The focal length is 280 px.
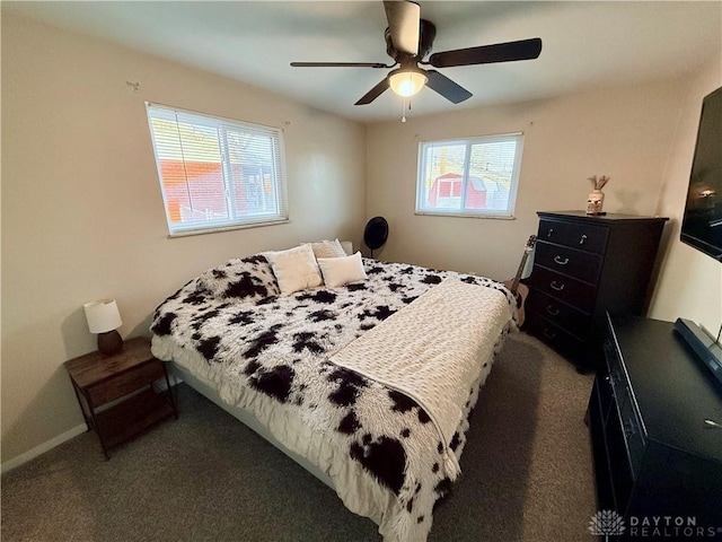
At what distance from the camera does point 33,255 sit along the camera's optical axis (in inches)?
62.3

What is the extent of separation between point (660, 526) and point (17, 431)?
3.03 metres

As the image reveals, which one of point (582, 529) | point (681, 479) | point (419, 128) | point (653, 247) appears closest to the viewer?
point (681, 479)

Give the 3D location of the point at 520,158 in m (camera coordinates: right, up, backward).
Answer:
(1.69, 1.19, -3.01)

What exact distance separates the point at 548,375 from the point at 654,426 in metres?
1.57

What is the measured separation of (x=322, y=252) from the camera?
2779 mm

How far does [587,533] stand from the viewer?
1.26m

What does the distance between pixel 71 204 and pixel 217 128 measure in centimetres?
118

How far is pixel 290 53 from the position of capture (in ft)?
6.19

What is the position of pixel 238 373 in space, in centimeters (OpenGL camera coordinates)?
(-59, -50, -138)

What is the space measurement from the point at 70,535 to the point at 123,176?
1919 millimetres

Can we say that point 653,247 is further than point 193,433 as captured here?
Yes

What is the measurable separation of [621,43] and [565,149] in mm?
1145

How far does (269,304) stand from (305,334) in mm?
609

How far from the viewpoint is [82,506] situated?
55.1 inches

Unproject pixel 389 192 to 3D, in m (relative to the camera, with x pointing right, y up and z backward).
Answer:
(0.40, 1.08, -3.92)

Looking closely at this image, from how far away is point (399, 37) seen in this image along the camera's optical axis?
1.35 m

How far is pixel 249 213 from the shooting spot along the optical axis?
108 inches

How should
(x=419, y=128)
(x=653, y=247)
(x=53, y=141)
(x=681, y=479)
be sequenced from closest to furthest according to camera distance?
(x=681, y=479) < (x=53, y=141) < (x=653, y=247) < (x=419, y=128)

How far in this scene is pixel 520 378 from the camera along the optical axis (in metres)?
2.27

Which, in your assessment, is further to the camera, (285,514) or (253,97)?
(253,97)

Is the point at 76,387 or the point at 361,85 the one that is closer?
the point at 76,387

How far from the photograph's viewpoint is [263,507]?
4.51 ft
